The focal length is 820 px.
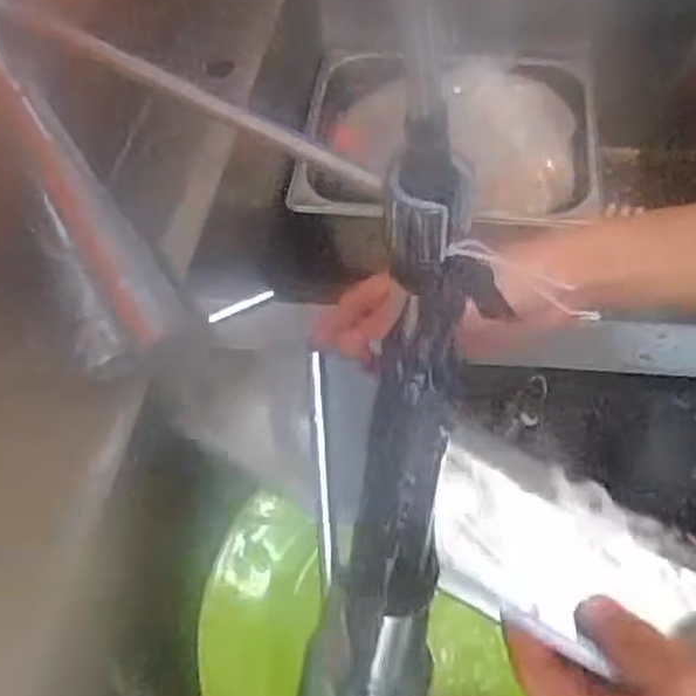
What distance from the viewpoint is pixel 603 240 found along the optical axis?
1.354ft

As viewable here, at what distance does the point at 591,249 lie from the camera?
414mm

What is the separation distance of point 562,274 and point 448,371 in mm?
156

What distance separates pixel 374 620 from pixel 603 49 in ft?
2.671

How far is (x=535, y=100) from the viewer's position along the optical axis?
840mm

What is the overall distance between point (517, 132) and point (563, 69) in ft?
0.576

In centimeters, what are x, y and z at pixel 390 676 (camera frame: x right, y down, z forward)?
(1.7, 11.4, 31.6)

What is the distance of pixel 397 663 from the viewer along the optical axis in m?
0.317

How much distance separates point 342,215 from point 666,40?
452 millimetres

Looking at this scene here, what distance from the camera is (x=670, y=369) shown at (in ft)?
1.708

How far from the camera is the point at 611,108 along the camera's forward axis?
981 millimetres

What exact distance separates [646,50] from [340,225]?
438 mm

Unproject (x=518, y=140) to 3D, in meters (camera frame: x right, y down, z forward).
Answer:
(0.184, -0.224, 0.837)

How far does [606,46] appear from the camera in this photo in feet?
2.999

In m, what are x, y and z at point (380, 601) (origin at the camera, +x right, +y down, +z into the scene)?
(0.014, 0.087, 0.310)

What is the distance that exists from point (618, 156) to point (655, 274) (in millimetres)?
698

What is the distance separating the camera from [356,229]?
843 millimetres

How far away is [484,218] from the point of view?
0.808 m
